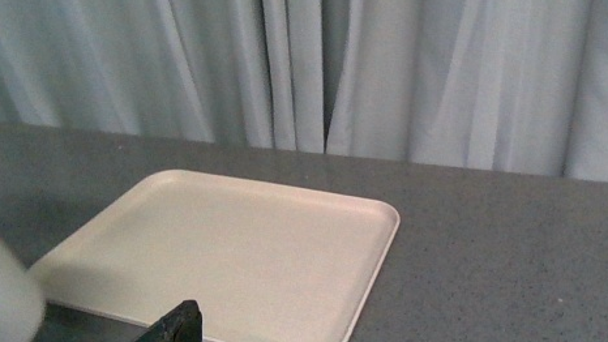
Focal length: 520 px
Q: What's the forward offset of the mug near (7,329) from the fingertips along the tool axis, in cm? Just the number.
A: 15.5
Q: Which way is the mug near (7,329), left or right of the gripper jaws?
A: left
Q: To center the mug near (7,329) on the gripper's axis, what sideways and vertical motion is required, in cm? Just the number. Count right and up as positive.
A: -23.2, -15.4
